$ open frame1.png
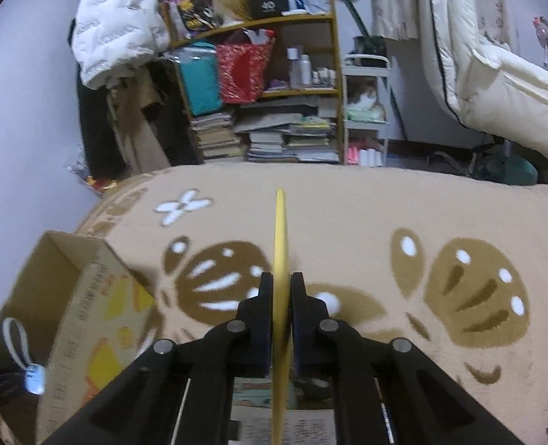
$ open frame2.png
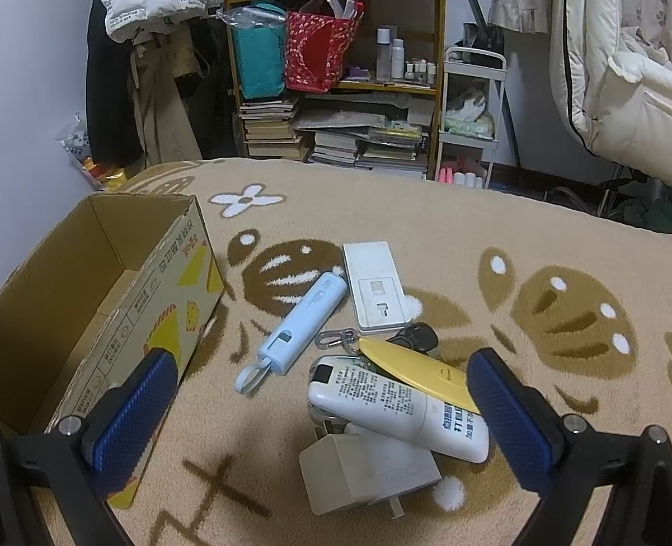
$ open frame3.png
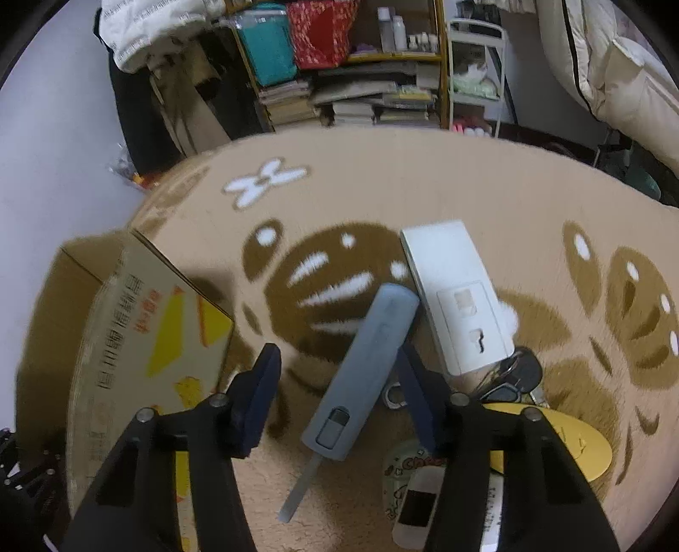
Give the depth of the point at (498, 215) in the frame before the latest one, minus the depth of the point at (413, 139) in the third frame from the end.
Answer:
-26.4 inches.
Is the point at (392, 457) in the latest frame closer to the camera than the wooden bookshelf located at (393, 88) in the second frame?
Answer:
Yep.
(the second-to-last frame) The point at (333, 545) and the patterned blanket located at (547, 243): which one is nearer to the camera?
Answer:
The point at (333, 545).
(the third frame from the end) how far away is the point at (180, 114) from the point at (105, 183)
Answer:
20.2 inches.
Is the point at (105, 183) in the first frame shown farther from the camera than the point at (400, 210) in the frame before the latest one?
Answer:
Yep.
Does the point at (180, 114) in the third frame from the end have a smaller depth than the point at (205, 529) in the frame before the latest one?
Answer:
Nope.
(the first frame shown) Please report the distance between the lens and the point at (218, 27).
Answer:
28.7 inches.
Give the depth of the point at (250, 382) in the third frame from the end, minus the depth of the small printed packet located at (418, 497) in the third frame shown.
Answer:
3.2 inches.
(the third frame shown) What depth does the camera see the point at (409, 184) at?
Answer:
9.1 inches.
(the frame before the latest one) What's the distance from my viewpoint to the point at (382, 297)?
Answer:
12.7 inches.
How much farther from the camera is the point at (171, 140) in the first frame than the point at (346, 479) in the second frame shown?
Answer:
34.1 inches.
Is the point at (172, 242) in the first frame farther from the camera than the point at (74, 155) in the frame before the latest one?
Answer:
Nope.
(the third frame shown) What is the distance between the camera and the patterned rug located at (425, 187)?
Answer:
9.0 inches.
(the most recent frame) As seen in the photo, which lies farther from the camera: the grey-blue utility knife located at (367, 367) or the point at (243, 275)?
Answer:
The point at (243, 275).
